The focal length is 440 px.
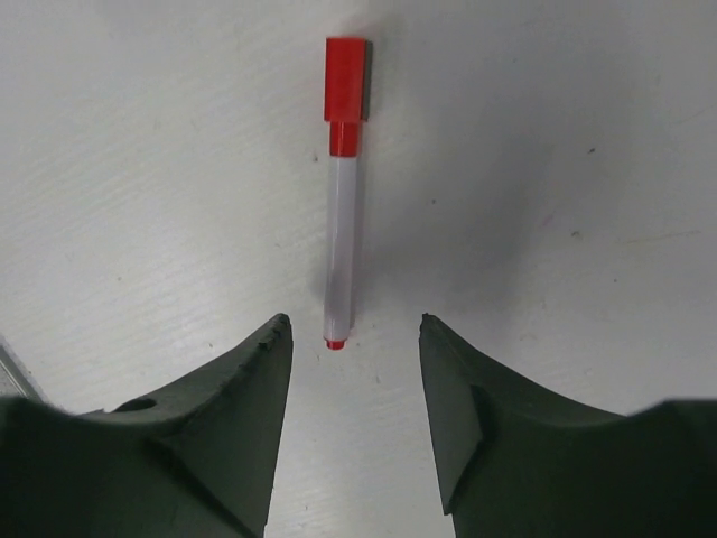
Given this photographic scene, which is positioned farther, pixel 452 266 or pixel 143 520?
pixel 452 266

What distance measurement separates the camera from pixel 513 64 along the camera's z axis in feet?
0.414

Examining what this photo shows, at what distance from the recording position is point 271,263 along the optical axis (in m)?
0.165

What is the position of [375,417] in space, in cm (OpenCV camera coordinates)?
(0.6, 6.0, 18.0)

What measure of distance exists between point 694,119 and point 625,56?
0.026m

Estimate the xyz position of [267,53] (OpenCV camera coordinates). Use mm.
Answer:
(-30, -70, 139)

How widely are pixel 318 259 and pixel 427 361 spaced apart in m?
0.056

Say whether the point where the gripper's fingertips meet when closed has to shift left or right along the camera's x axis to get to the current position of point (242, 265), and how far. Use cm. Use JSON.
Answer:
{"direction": "left", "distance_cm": 4.4}

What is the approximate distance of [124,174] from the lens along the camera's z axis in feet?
0.541

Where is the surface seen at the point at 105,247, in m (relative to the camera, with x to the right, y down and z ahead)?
(-0.105, -0.010, 0.178)

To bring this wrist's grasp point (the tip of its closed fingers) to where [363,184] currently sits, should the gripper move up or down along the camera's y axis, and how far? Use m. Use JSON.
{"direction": "up", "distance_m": 0.047}

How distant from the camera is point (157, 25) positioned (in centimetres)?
14.3

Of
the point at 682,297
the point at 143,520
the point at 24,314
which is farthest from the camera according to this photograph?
the point at 24,314

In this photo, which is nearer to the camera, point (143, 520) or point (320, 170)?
point (143, 520)

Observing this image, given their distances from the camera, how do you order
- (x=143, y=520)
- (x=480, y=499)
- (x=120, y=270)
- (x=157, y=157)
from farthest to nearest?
(x=120, y=270) > (x=157, y=157) > (x=480, y=499) > (x=143, y=520)

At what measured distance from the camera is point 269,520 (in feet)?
0.706

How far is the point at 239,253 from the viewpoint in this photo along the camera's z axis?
167 mm

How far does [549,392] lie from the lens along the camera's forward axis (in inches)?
3.26

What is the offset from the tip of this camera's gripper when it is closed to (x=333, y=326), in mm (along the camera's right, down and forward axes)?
(-9, 3, 17)

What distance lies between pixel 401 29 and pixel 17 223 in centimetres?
17.5

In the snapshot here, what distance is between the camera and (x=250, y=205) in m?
0.159

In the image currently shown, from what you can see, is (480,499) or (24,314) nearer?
(480,499)

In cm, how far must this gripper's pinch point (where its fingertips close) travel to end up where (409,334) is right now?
2.5

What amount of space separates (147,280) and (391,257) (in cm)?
10.3

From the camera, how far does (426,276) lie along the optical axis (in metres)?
0.154

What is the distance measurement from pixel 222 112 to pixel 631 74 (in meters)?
0.127

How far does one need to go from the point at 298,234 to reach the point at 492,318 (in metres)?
0.076
